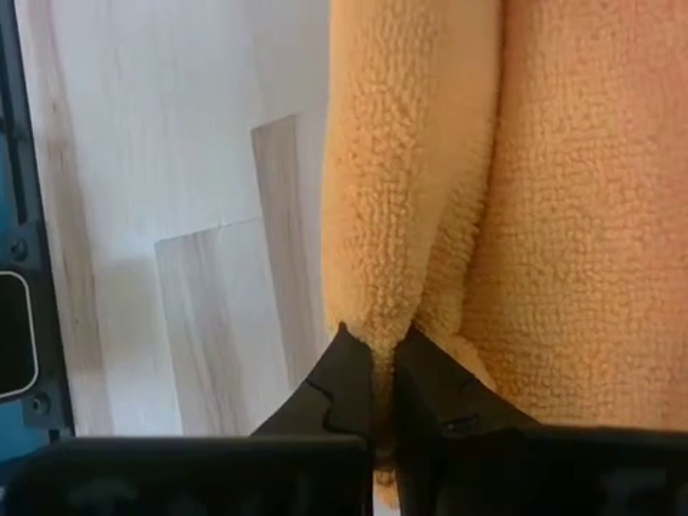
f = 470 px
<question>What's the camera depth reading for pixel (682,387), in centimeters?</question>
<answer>9.3 cm</answer>
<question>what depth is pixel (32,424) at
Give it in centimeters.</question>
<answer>16.1 cm</answer>
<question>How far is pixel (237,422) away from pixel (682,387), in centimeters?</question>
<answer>10.6 cm</answer>
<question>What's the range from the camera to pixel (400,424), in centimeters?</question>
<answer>8.0 cm</answer>
